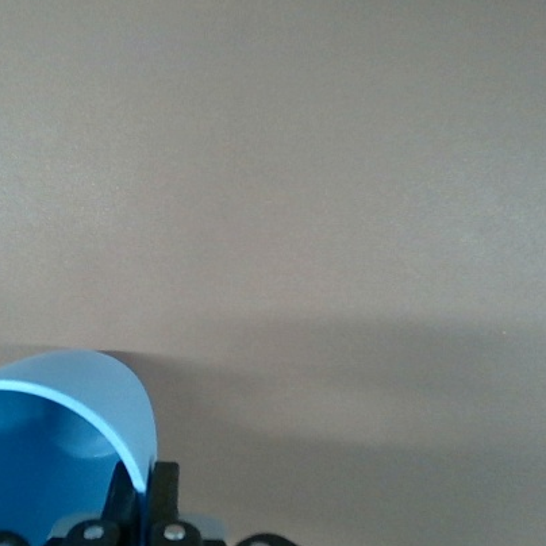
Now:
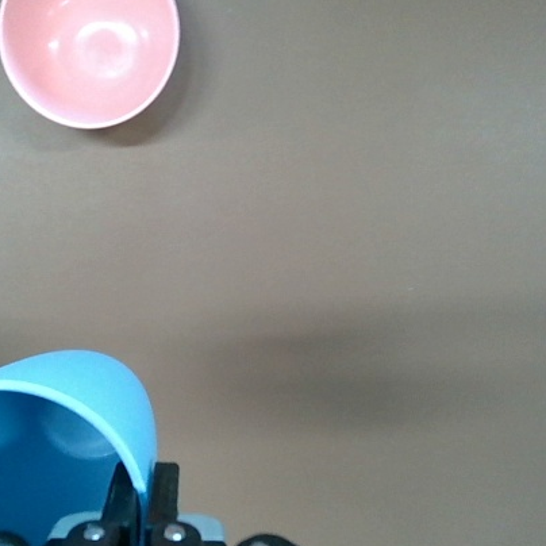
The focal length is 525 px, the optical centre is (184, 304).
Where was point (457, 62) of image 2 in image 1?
[289, 165]
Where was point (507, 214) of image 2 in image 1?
[364, 447]
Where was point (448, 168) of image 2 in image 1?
[260, 352]
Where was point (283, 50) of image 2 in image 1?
out of view
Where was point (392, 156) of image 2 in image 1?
[160, 318]
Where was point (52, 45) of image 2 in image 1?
out of view
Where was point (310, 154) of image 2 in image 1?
[9, 296]
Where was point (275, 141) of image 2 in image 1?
out of view
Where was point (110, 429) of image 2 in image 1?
moved
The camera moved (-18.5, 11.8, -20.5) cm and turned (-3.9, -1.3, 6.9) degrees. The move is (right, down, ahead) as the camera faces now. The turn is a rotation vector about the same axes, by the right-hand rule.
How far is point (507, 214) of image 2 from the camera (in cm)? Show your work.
Match in image 1: (364, 447)
Lens distortion: small
With the camera's turn undone = (364, 447) rotated by (3.9, 1.3, -6.9) degrees = (388, 387)
Disparity in y = 387 - 214 = 173 px
Pixels from centre = 387 - 304 = 83 px
Depth = (focal length × move down - pixels from centre × move ahead) / disparity = (525 × 11.8 - 83 × (-20.5)) / 173 = (6195 - (-1701.5)) / 173 = 7896.5 / 173 = 45.6 cm
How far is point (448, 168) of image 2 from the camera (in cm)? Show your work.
Match in image 1: (260, 352)
Lens distortion: small
With the camera's turn undone = (260, 352) rotated by (3.9, 1.3, -6.9) degrees = (275, 306)
Disparity in x = 275 - 448 = -173 px
Pixels from centre = 275 - 184 = 91 px
Depth = (focal length × move right - pixels from centre × move ahead) / disparity = (525 × (-18.5) - 91 × (-20.5)) / (-173) = (-9712.5 - (-1865.5)) / (-173) = -7847 / (-173) = 45.4 cm
